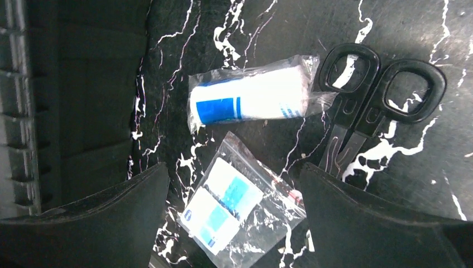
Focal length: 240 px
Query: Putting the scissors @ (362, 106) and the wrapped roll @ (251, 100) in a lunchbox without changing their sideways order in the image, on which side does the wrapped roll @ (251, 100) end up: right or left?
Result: left
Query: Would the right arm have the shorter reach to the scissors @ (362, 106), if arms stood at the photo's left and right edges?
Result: yes
